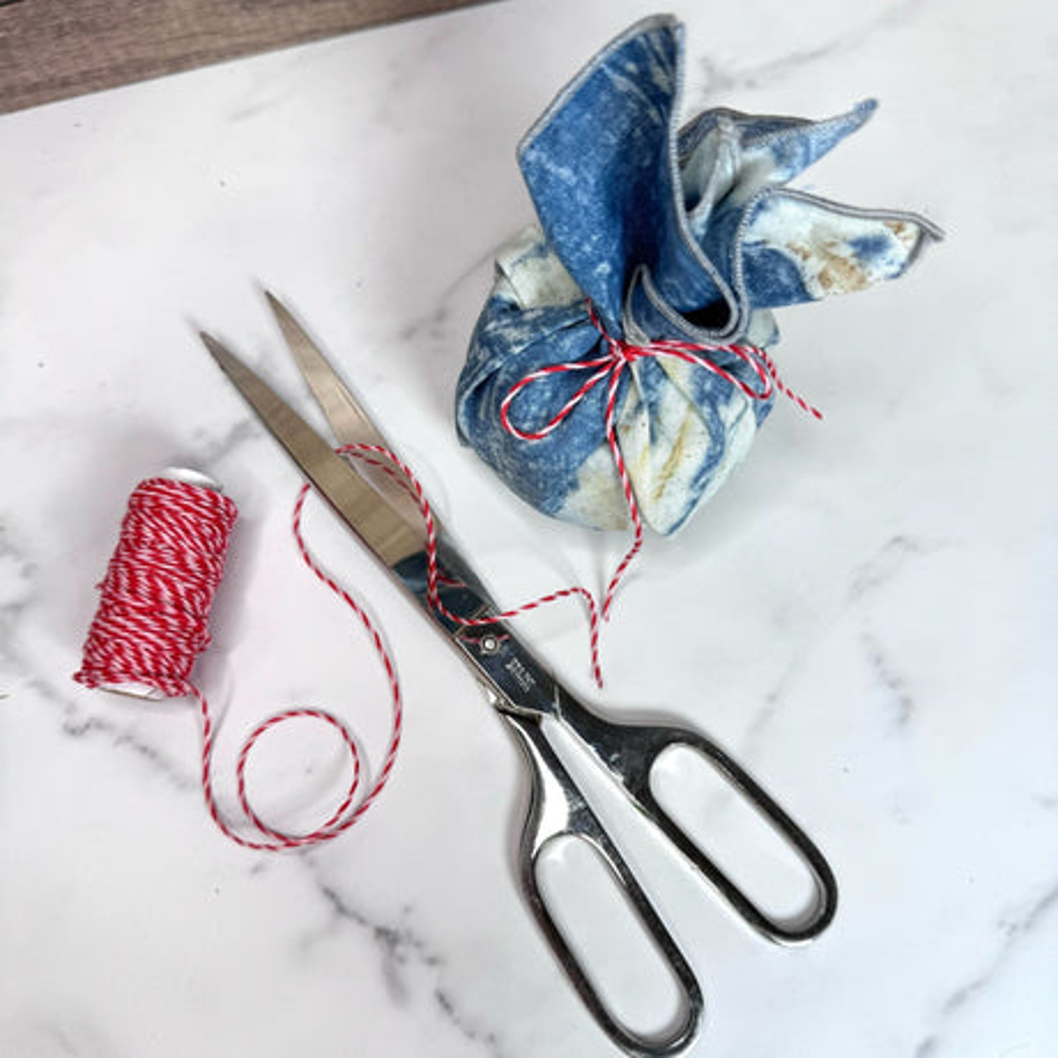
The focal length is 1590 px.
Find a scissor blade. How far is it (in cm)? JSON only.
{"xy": [341, 410], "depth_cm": 41.2}
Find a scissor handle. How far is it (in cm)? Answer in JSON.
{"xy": [635, 780], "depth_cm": 37.8}
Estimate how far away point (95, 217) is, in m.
0.443
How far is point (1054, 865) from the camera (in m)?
0.380
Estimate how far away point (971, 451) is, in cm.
40.9
